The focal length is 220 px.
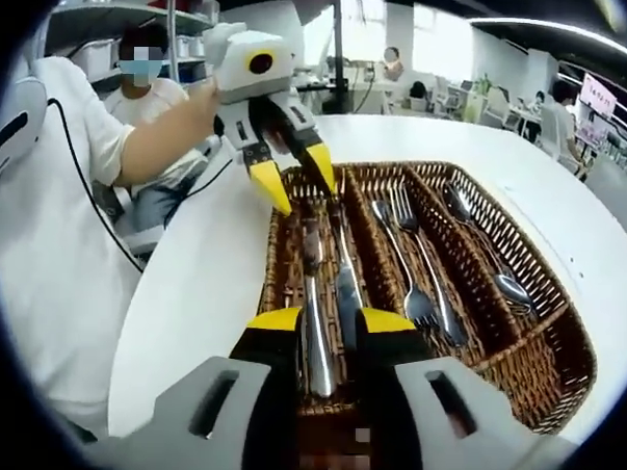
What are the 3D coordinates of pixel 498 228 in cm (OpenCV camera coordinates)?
(21.4, -0.3, 19.0)

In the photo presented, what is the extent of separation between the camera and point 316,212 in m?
0.268

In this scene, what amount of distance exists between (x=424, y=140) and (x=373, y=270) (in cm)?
43.2

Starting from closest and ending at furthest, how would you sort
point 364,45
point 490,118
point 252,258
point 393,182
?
point 252,258, point 393,182, point 490,118, point 364,45

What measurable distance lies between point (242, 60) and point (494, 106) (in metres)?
3.409

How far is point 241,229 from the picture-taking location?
26.7 cm

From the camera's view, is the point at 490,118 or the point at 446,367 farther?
the point at 490,118

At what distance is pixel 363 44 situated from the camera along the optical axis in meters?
2.312

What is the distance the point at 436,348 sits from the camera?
5.39 inches

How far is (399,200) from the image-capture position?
26.4 cm

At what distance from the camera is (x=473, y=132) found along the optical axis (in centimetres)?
54.9

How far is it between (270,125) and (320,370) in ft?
0.747

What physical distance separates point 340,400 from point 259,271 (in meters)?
0.145

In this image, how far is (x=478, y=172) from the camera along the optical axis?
0.342 meters

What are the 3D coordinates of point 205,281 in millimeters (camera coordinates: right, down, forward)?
(-114, 50, 210)

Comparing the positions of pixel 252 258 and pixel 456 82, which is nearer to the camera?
pixel 252 258

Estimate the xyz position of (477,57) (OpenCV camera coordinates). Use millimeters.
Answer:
(2904, -3107, 2090)

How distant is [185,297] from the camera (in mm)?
194

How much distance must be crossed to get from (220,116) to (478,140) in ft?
2.264

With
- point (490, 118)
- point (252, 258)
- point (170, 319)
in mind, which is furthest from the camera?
point (490, 118)

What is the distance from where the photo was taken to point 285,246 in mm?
219

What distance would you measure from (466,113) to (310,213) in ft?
11.605

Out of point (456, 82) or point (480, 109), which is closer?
point (480, 109)
